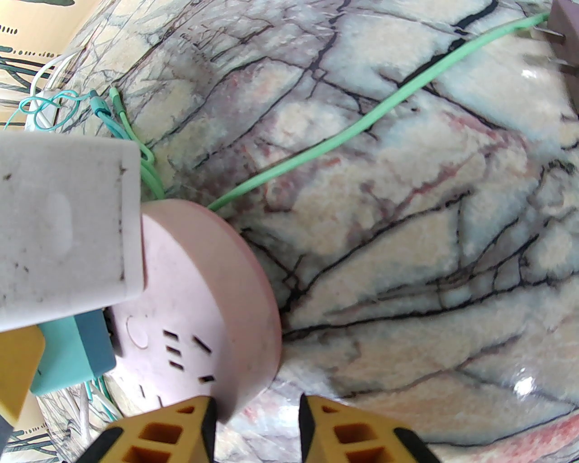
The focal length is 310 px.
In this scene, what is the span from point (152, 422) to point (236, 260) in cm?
5.4

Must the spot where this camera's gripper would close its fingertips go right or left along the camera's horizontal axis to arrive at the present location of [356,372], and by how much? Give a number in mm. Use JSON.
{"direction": "right", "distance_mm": 31}

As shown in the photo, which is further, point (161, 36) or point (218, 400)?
point (161, 36)

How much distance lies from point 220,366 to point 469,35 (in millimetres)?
142

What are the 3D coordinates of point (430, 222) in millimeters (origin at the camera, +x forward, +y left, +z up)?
(83, -52, 4)

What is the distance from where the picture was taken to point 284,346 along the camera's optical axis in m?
0.111

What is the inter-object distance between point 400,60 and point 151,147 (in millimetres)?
135

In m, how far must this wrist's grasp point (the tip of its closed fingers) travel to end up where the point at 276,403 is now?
0.032

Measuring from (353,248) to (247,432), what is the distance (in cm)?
10.0

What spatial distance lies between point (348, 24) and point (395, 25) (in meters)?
0.020

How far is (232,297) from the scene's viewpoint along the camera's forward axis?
8.3 centimetres

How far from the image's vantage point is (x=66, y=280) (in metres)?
0.071

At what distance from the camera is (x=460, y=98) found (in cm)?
7.5

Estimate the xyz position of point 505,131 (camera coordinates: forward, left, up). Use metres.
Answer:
(0.066, -0.078, 0.033)

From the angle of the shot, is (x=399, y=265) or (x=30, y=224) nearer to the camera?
(x=30, y=224)

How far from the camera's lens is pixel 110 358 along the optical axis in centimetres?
10.8

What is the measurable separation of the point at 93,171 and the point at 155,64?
5.03 inches

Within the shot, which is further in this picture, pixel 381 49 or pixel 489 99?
pixel 381 49

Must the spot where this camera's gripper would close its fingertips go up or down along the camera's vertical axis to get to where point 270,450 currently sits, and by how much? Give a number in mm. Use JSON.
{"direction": "down", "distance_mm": 52}

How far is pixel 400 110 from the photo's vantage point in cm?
8.7

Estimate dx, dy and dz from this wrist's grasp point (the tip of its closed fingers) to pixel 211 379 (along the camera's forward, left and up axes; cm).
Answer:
(0.0, 1.8, 0.2)

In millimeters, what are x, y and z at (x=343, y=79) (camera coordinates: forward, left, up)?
(98, -30, 57)

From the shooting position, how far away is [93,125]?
211 millimetres

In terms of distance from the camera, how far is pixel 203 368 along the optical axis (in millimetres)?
89

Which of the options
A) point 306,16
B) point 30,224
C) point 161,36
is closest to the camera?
point 30,224

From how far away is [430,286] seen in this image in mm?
82

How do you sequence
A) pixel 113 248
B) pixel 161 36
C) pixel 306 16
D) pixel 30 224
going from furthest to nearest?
1. pixel 161 36
2. pixel 306 16
3. pixel 113 248
4. pixel 30 224
